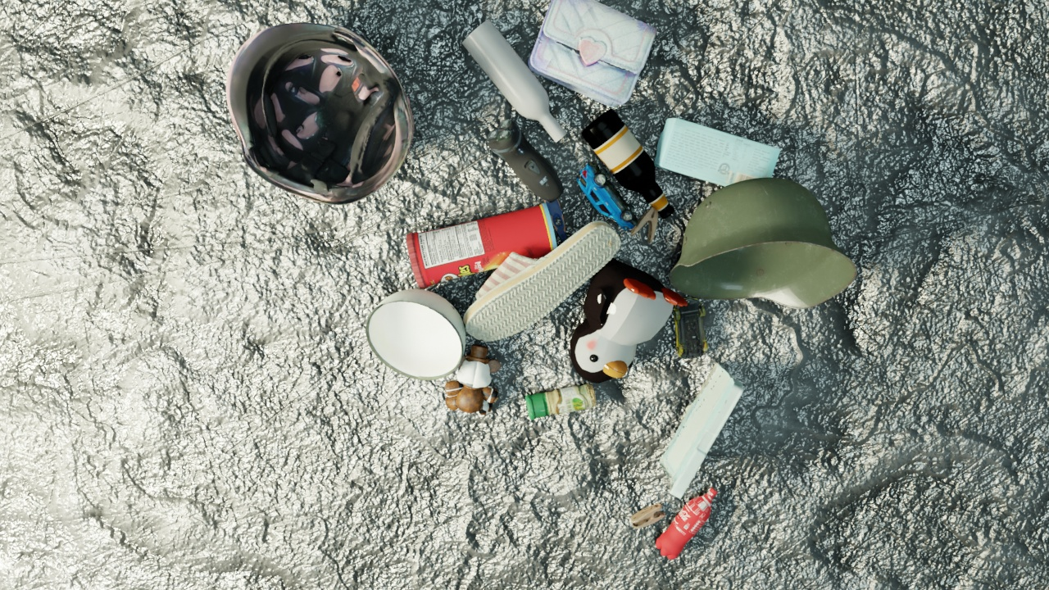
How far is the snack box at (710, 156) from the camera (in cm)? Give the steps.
Edge pixels: (658, 140), (773, 174)
True span ≈ 18.1 cm
Span in the image = √((773 − 658)² + (174 − 140)²) = 120 px
Focal length ≈ 750 px
Depth = focal length × true span / span in the image = 750 × 18.1 / 120 = 113.1 cm
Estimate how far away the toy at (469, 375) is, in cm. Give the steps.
Edge pixels: (472, 344), (472, 413)
True span ≈ 10.8 cm
Span in the image = 413 − 344 = 69 px
Depth = focal length × true span / span in the image = 750 × 10.8 / 69 = 117.4 cm
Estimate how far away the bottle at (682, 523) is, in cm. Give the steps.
Edge pixels: (715, 488), (661, 555)
True span ≈ 14.4 cm
Span in the image = √((715 − 661)² + (555 − 488)²) = 86 px
Depth = focal length × true span / span in the image = 750 × 14.4 / 86 = 125.6 cm
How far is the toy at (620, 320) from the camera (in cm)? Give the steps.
Edge pixels: (657, 280), (576, 372)
True span ≈ 19.0 cm
Span in the image = √((657 − 576)² + (372 − 280)²) = 123 px
Depth = focal length × true span / span in the image = 750 × 19.0 / 123 = 115.9 cm
